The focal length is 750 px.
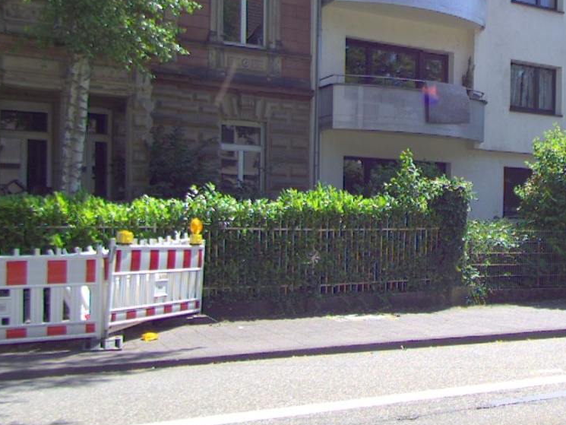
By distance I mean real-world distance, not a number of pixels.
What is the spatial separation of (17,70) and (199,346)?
25.4 feet

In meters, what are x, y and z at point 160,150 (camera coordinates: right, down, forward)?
(-2.57, -1.26, 16.66)

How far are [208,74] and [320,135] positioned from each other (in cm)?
302

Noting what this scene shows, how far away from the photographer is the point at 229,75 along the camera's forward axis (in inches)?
681

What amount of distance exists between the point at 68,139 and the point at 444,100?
9.17 m

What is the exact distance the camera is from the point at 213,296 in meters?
11.2

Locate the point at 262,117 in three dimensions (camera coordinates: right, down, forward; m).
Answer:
(-0.43, -2.13, 17.80)

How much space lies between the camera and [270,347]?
28.3ft

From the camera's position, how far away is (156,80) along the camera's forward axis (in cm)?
1661

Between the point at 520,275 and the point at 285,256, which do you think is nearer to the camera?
the point at 285,256

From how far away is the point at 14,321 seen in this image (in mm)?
8553

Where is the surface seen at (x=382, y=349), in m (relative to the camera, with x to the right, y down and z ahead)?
(1.12, 1.47, 8.28)

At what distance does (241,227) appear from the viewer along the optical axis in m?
11.3

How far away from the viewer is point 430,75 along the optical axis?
1785cm

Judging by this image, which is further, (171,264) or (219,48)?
(219,48)

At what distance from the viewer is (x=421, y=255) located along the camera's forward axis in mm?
12652

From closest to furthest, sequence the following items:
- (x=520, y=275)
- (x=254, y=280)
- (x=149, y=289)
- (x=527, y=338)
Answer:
(x=527, y=338) < (x=149, y=289) < (x=254, y=280) < (x=520, y=275)

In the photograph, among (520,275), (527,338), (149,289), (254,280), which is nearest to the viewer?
(527,338)

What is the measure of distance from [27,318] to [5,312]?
64.0 inches

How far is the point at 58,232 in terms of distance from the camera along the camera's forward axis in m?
10.2

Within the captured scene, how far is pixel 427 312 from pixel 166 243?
381cm

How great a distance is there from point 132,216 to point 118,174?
5757mm
